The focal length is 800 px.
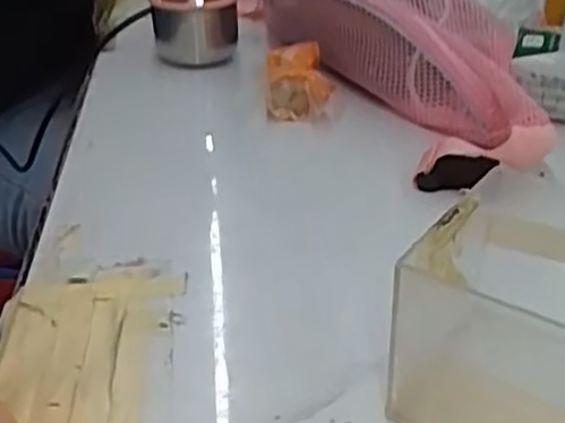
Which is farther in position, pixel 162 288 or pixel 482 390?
pixel 162 288

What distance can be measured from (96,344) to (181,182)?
18.0cm

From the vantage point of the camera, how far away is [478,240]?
340 mm

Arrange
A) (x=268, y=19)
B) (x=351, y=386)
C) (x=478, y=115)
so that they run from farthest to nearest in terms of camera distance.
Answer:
(x=268, y=19) > (x=478, y=115) > (x=351, y=386)

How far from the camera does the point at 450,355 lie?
0.338 meters

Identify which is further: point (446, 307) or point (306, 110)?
point (306, 110)

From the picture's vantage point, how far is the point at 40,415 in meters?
0.298

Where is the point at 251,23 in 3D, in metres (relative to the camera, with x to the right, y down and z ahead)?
(-0.026, -0.163, 0.692)

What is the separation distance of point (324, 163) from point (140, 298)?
0.519 feet

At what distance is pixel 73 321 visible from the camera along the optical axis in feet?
1.154

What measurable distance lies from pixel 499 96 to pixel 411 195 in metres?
0.093

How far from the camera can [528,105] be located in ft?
1.536

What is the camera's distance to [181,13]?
0.578 m

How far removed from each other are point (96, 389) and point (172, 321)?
0.051 meters

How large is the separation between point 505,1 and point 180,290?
435 mm

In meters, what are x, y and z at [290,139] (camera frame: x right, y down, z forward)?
(0.005, -0.046, 0.512)

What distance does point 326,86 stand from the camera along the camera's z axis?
53.7cm

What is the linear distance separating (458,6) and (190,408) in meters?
0.381

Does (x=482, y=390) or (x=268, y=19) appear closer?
(x=482, y=390)

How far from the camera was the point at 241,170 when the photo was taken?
475mm

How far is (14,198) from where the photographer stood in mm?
839

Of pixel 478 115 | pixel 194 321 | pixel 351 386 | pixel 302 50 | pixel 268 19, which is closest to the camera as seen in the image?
pixel 351 386

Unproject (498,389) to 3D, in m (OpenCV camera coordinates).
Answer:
(0.088, 0.073, 0.327)
